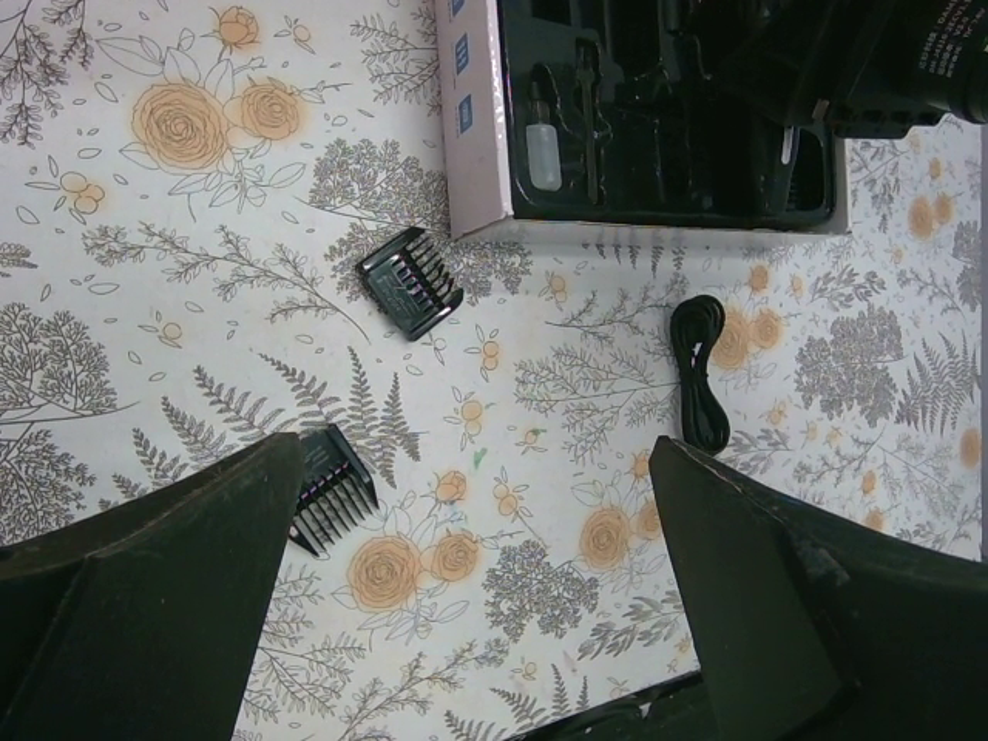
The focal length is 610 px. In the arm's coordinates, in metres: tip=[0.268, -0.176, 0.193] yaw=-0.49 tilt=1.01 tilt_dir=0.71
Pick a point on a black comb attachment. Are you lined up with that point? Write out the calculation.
Black comb attachment: pixel (406, 277)
Spot straight below the gripper: (306, 422)
Offset right in the picture: about 0.047 m
Offset up in the picture: about 0.075 m
Picture right, in the arm's axes = (cos(yaw), sin(yaw)) = (cos(-0.49), sin(-0.49)) = (0.882, -0.471)
Picture up, in the arm's axes = (-sin(yaw), cos(yaw)) = (0.471, 0.882)
Move = offset right * picture right + offset up * picture up = 0.047 * (0.882, -0.471) + 0.075 * (0.471, 0.882) = (0.077, 0.044) m
New position = tip + move = (0.268, -0.176) + (0.077, 0.044) = (0.345, -0.132) m
Distance to move = sqrt(0.077^2 + 0.044^2) = 0.089 m
Lined up (within 0.02 m)? 0.089 >= 0.02, so no
